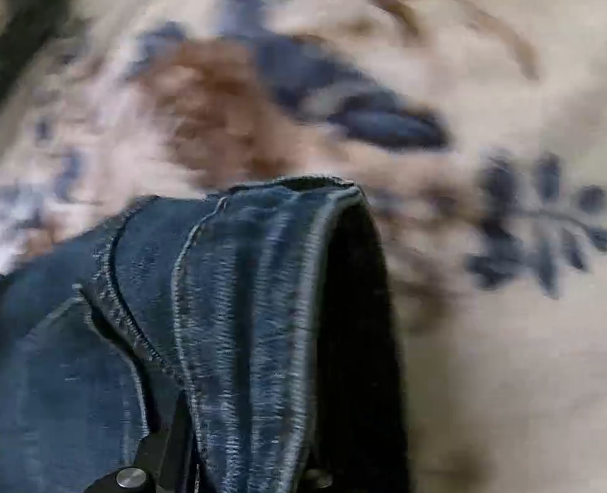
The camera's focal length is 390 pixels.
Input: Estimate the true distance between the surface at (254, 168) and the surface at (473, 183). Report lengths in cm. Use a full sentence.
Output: The straight-line distance between the surface at (254, 168) and the surface at (473, 183) is 10.7 centimeters.
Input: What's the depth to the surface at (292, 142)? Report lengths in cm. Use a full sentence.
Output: Along the camera's viewing axis, the surface at (292, 142) is 18.8 centimeters out.
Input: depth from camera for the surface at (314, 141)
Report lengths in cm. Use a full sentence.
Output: The z-distance from the camera to the surface at (314, 141) is 18.2 centimeters.
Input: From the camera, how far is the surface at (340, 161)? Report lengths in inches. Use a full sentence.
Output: In camera coordinates, the surface at (340, 161) has a depth of 6.9 inches.
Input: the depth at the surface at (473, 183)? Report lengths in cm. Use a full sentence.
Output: The range from the camera to the surface at (473, 183) is 15.2 centimeters.
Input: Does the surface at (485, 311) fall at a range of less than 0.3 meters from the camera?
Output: yes
